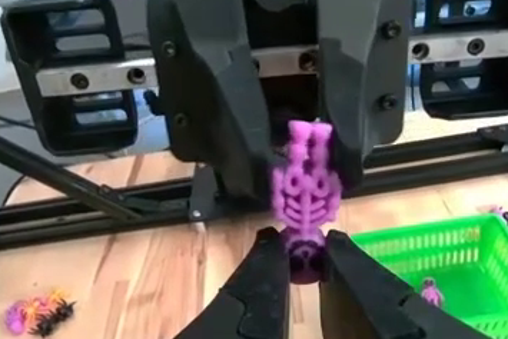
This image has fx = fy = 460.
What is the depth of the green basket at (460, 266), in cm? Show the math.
Actual size ≈ 9.2 cm
Opposite edges: (440, 292), (498, 216)
Size in pixels = √((498 - 440)² + (292 - 216)²) = 96 px
Depth = focal length × actual size / size in pixels = 460 × 9.2 / 96 = 44.1 cm
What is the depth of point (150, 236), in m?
0.57
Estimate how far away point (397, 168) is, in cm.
59.5
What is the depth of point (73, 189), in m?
0.55
